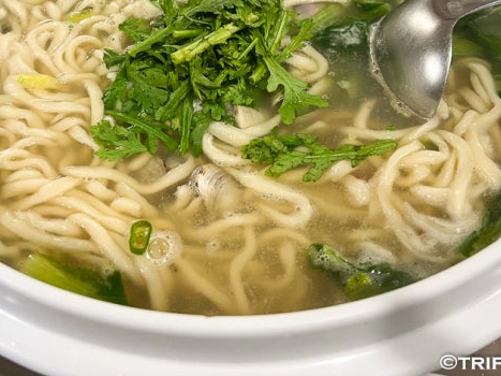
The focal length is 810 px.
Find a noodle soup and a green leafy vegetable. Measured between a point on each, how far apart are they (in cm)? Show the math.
Noodle soup: at (227, 104), depth ≈ 40.0 cm
Green leafy vegetable: at (201, 60), depth ≈ 39.5 cm
Gap across the image ≈ 2.5 cm
Depth gap = 40.0 - 39.5 = 0.5 cm
Straight-line distance = √(gap across the image² + depth gap²) = √(2.5² + 0.5²) = 2.5 cm
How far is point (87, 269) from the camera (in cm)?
34.6
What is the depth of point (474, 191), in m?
0.372
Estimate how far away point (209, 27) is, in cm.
40.7
